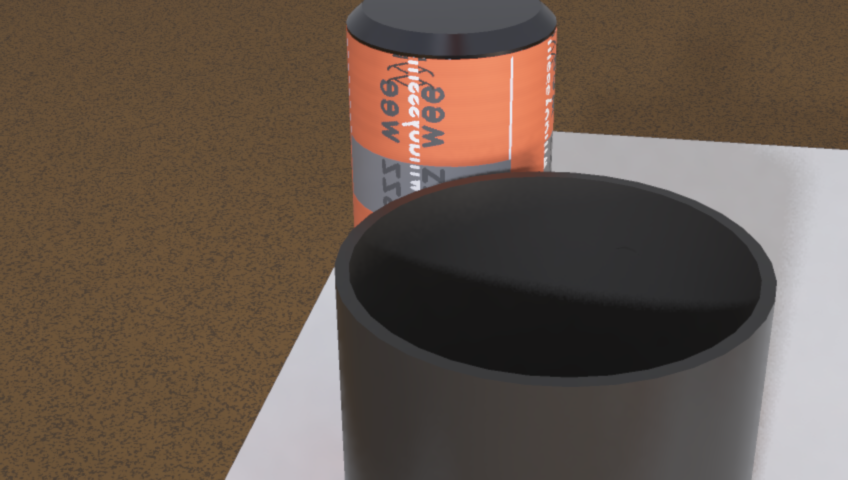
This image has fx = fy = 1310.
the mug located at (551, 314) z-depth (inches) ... 12.8
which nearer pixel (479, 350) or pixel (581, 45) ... pixel (479, 350)
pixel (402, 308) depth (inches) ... 12.2
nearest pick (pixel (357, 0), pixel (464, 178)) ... pixel (464, 178)
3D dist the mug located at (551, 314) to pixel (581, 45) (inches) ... 52.1
